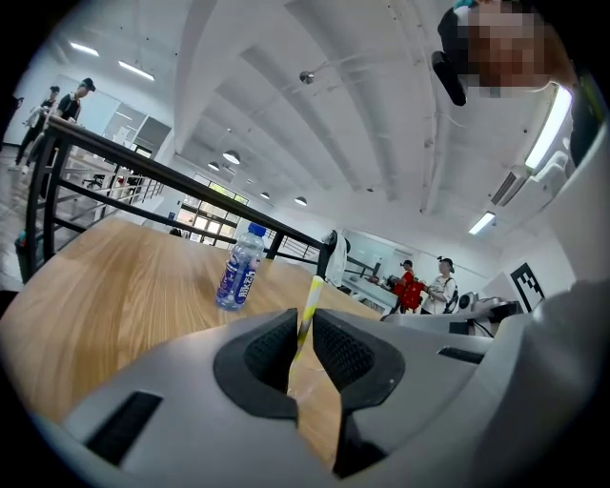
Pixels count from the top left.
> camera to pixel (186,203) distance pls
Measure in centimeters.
Roughly 585.2 cm from the viewpoint.
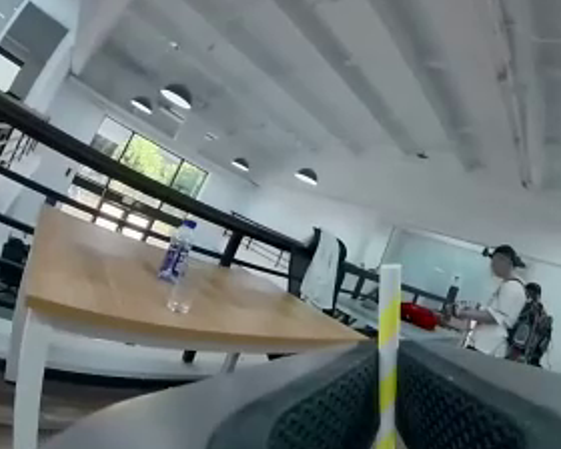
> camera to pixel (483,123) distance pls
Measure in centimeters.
Roughly 376.3 cm from the viewpoint.
